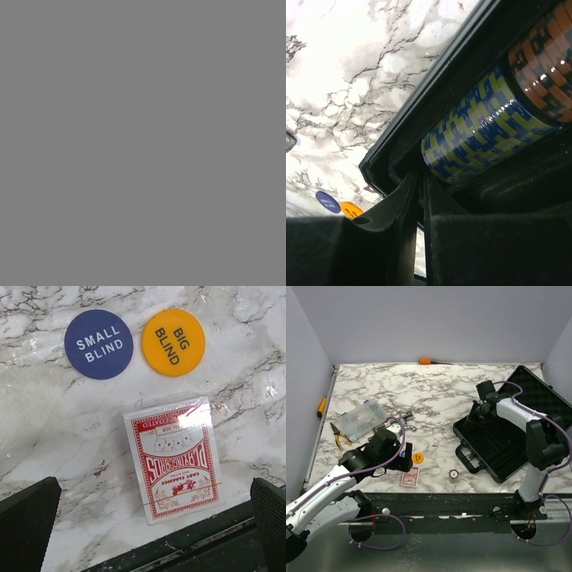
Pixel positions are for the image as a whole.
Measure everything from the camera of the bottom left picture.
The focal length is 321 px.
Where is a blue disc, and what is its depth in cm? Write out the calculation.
Pixel: (98, 344)
Edge pixels: (98, 309), (98, 379)
Size in pixels = 379 − 309 = 70 px
True size ≈ 4.8 cm
Depth = focal length × true size / size in pixels = 321 × 4.8 / 70 = 22.0 cm
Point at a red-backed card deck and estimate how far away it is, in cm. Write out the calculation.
Pixel: (170, 459)
Edge pixels: (165, 405), (189, 513)
Size in pixels = √((189 − 165)² + (513 − 405)²) = 111 px
True size ≈ 8.7 cm
Depth = focal length × true size / size in pixels = 321 × 8.7 / 111 = 25.2 cm
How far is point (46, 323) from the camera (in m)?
0.218
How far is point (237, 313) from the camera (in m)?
0.248
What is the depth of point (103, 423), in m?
0.242
